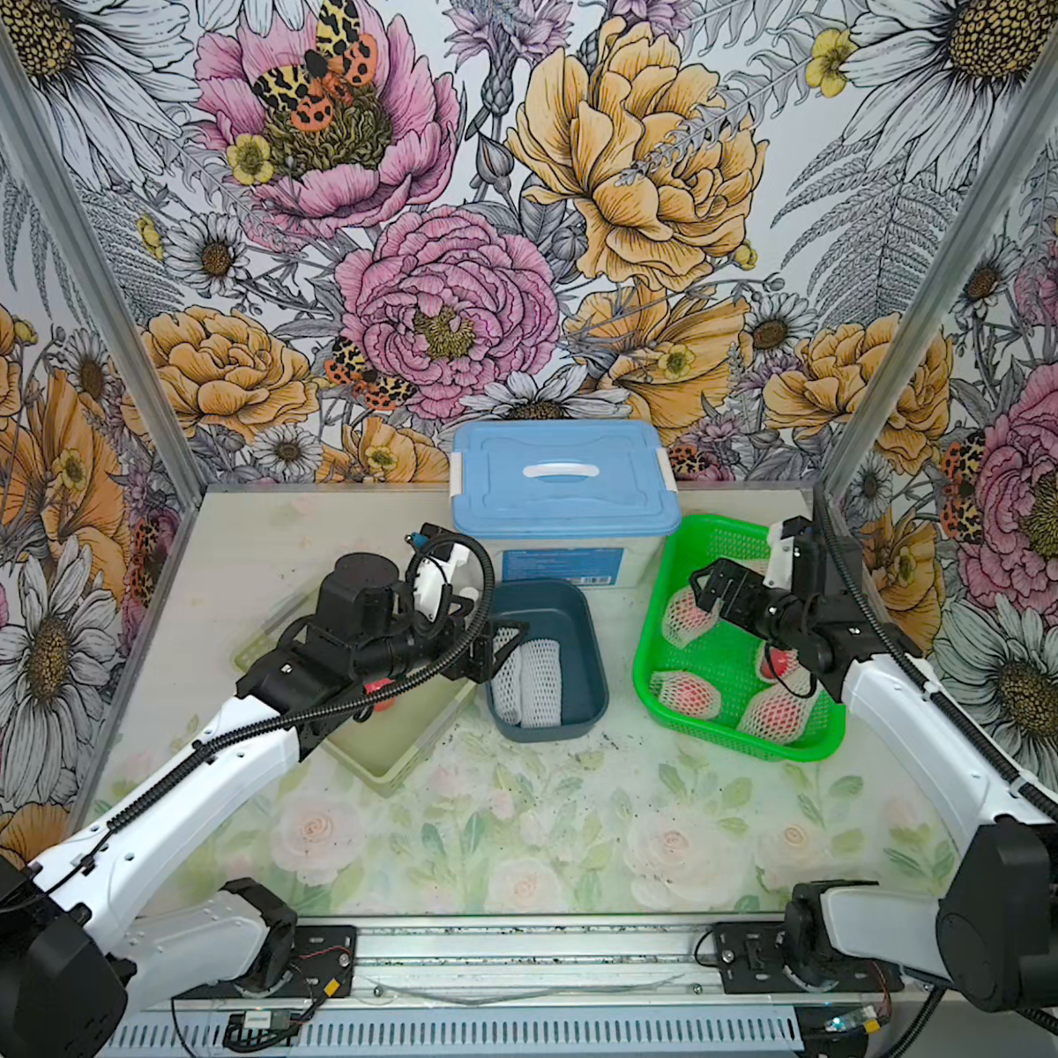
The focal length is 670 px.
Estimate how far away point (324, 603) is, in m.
0.571
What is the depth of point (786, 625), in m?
0.713
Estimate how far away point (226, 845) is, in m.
0.843
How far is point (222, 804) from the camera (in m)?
0.487
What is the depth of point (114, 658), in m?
1.023
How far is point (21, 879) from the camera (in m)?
0.410
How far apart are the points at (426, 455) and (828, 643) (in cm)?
79.5
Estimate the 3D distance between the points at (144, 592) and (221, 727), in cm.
70.1
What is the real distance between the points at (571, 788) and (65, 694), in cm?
68.8
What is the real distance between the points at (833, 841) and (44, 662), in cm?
102.9
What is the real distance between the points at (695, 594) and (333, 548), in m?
0.619
